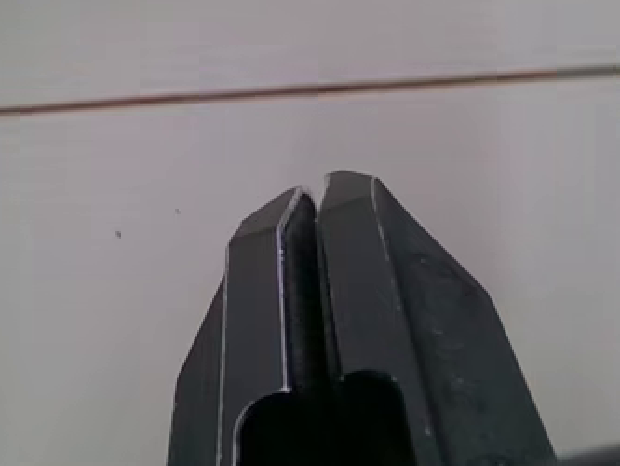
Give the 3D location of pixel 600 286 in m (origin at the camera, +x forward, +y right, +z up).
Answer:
(0.144, 0.055, -0.010)

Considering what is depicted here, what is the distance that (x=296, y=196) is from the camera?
3.53 inches

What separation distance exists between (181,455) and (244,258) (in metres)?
0.02

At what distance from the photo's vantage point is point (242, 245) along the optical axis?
0.269 ft

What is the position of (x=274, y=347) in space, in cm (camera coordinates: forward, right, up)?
(6.9, -0.3, -1.1)

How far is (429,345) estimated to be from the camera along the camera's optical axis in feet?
0.21

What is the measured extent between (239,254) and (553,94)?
0.12 m

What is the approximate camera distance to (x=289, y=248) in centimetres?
8.0

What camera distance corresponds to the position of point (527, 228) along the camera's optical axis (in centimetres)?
15.5

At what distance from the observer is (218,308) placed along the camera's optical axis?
77mm

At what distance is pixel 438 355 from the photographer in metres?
0.06

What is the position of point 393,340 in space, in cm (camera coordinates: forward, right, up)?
(6.5, 0.7, -0.9)

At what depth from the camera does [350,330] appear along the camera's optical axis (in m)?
0.07

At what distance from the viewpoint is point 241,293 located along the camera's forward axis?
0.251 feet
